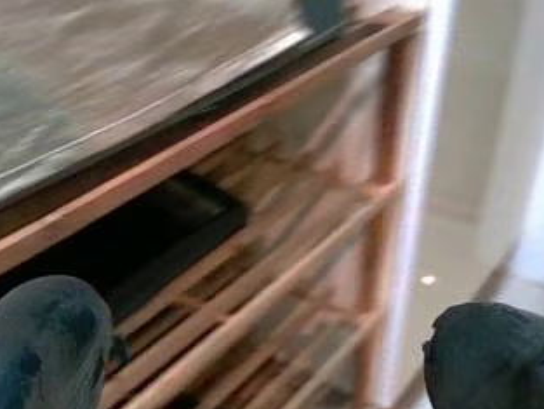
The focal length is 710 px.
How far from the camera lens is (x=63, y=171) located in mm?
388

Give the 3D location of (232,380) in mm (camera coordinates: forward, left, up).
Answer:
(764, 44, -195)

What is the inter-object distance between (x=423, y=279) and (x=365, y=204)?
177 mm

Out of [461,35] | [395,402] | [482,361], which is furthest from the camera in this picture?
[395,402]

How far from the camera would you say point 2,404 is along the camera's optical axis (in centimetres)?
6.3

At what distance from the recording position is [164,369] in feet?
1.84

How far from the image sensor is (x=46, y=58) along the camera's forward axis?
1.162 feet

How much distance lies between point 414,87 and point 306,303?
0.891ft

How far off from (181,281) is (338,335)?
32.2 centimetres

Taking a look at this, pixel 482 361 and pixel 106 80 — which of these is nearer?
pixel 482 361

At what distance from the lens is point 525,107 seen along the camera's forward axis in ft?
3.27

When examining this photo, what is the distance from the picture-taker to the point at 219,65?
18.50 inches

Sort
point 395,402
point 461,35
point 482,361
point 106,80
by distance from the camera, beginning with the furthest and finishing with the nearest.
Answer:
1. point 395,402
2. point 461,35
3. point 106,80
4. point 482,361

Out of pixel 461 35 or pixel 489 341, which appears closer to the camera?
pixel 489 341

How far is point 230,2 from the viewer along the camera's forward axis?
46.1 cm

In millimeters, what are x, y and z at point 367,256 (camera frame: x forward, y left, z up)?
(835, -112, -63)

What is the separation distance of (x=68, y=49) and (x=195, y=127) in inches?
5.00

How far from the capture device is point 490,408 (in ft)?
0.28

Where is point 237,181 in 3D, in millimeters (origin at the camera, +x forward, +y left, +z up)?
(742, 37, 22)

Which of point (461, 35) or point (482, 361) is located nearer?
point (482, 361)

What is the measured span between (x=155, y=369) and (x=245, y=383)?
28.2cm

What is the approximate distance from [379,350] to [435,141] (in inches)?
11.20

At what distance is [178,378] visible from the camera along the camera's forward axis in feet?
1.76
